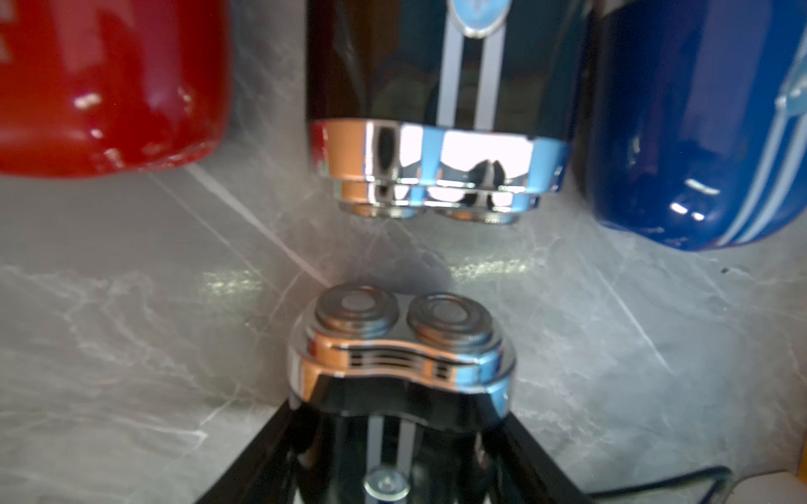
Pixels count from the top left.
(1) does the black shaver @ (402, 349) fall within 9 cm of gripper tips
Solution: Yes.
